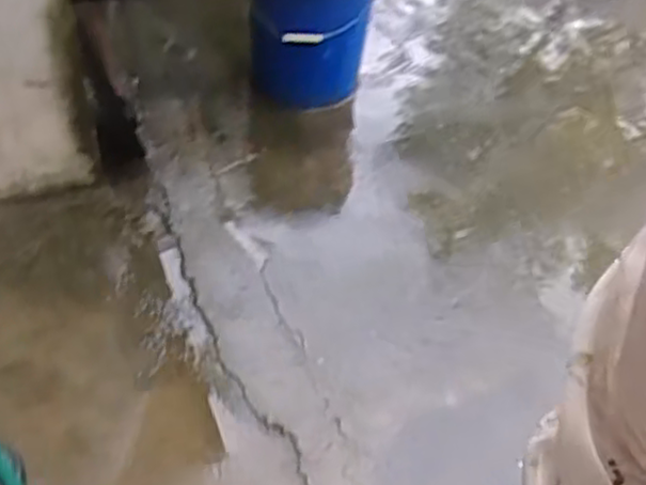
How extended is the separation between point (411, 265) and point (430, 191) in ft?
0.761

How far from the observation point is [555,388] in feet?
4.445

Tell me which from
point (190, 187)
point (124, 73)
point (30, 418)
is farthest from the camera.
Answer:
point (124, 73)

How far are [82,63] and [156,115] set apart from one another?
40.6 centimetres

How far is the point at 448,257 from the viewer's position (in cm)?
164.9

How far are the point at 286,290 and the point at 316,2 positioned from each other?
25.94 inches

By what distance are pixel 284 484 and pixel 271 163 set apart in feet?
2.664

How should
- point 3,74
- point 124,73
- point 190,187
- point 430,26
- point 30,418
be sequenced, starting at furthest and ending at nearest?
1. point 430,26
2. point 124,73
3. point 190,187
4. point 3,74
5. point 30,418

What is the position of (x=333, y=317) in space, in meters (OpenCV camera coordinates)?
(0.016, 0.148, 1.465)

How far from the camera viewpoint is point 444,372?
4.517ft

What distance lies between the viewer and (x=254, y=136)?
1897 millimetres

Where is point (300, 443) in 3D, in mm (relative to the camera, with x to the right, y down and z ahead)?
(-39, 342, 1254)

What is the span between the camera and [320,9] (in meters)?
1.739

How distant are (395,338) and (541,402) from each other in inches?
10.79

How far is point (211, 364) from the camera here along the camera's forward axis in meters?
1.371

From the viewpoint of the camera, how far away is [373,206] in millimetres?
1736

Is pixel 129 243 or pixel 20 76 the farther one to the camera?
pixel 129 243

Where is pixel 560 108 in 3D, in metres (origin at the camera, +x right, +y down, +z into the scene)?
(0.535, -0.301, 1.921)

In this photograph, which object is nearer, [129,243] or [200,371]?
[200,371]

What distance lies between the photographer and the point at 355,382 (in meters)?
1.341

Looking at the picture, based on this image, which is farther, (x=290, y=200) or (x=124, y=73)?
(x=124, y=73)

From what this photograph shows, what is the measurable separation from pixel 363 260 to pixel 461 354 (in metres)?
0.316

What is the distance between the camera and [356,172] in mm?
1802
